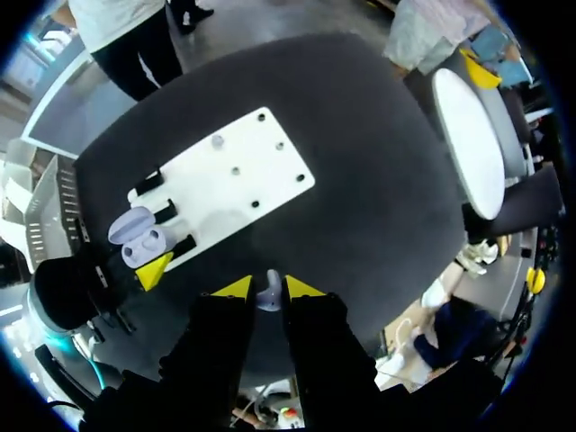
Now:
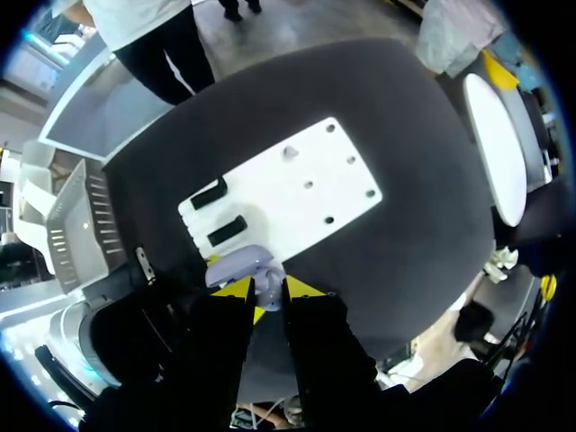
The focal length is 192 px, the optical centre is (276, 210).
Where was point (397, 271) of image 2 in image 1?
[337, 259]
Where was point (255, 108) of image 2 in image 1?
[196, 104]
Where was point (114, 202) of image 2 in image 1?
[80, 194]
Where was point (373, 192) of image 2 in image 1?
[302, 176]
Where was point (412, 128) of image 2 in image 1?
[355, 115]
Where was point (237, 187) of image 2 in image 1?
[174, 176]
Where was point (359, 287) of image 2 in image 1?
[293, 274]
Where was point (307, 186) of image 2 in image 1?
[234, 172]
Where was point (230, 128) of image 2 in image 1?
[174, 122]
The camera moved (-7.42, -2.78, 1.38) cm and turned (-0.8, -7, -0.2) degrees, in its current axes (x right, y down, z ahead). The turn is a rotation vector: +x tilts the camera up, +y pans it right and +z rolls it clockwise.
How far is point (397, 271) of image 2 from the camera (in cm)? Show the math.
Same point in image 1: (337, 259)
Lens distortion: too large to triangulate
Depth: about 27.3 cm
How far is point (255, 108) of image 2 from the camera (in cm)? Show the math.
Same point in image 1: (196, 104)
Lens distortion: too large to triangulate
Depth: about 29.0 cm
